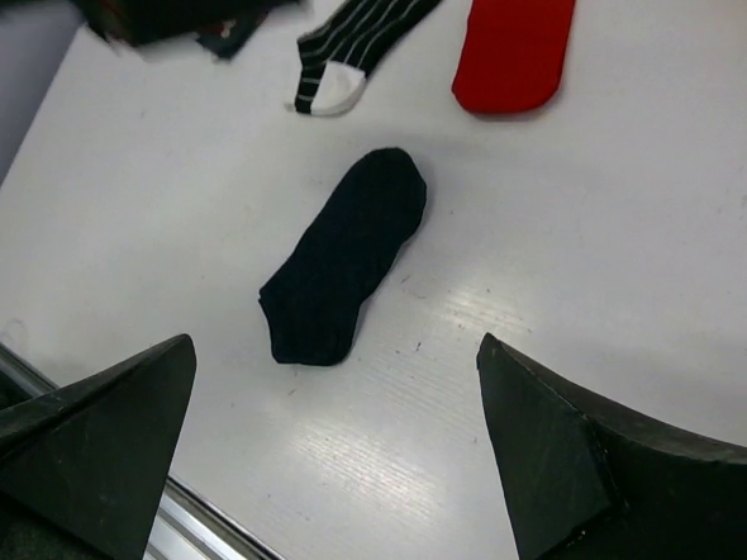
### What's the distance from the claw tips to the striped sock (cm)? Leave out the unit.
38.2

